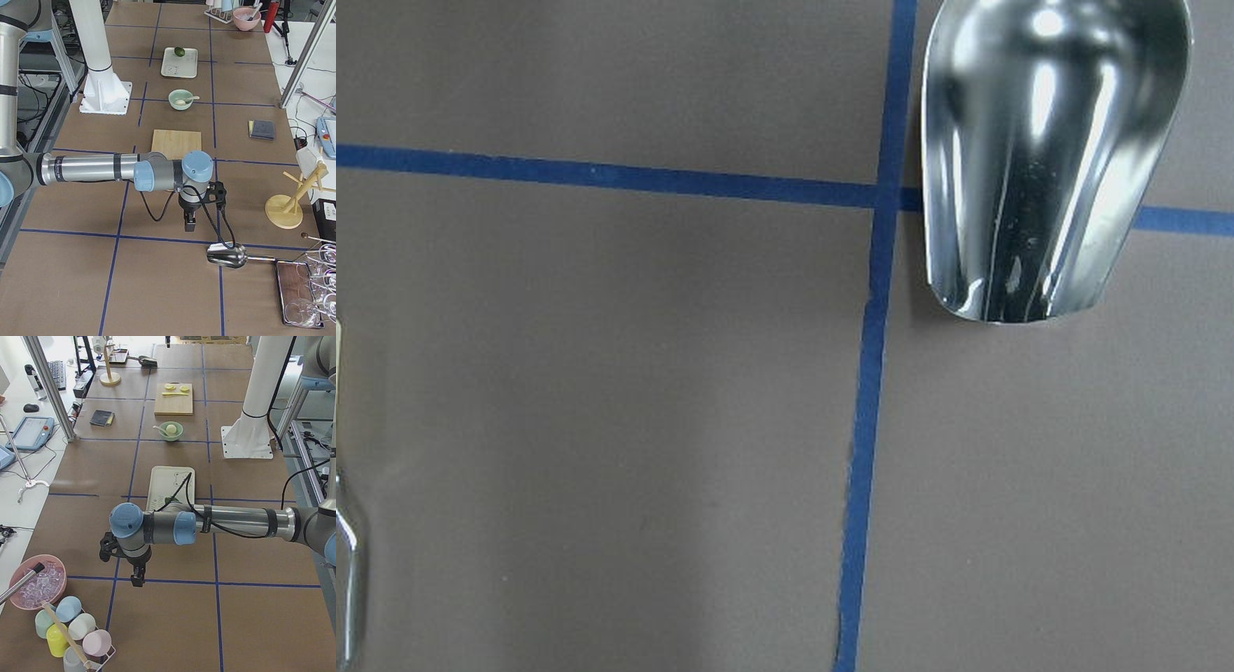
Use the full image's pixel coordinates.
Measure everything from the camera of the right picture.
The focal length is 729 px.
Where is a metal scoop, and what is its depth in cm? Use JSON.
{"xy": [1051, 138], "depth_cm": 28.8}
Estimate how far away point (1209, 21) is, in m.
0.310
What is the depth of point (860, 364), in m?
0.319
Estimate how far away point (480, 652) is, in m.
0.327
